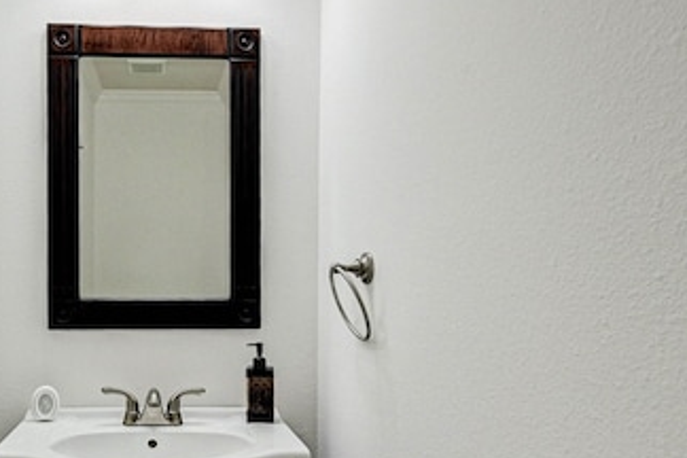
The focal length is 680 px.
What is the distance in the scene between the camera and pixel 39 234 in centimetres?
161

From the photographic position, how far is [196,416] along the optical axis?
162 centimetres

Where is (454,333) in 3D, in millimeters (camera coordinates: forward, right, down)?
(943, 144, 142)

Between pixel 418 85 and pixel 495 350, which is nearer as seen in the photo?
pixel 495 350

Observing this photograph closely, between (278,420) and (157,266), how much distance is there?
49 centimetres

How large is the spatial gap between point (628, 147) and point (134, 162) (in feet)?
4.26

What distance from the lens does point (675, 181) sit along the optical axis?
1.85 ft

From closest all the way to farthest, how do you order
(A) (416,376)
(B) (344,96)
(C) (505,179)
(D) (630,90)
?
(D) (630,90) < (C) (505,179) < (A) (416,376) < (B) (344,96)

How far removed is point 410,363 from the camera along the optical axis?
3.61ft

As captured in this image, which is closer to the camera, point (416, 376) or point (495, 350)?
point (495, 350)

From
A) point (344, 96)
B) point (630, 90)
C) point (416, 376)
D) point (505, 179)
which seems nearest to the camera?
point (630, 90)

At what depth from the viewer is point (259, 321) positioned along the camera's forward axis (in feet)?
5.65

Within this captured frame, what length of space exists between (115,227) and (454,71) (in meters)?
1.02

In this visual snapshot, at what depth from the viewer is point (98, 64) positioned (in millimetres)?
1655

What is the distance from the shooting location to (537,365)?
0.75 m

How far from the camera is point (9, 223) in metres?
1.58

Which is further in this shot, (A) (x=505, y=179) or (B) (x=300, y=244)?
(B) (x=300, y=244)

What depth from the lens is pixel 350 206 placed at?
147 centimetres

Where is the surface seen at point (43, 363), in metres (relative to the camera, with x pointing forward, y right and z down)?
(1.59, -0.75, 0.34)

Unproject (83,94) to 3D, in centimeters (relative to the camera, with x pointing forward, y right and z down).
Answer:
(164, -66, -34)

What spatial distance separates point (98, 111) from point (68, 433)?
80 centimetres

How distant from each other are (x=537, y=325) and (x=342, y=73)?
3.13ft

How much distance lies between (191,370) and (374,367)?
0.60 metres
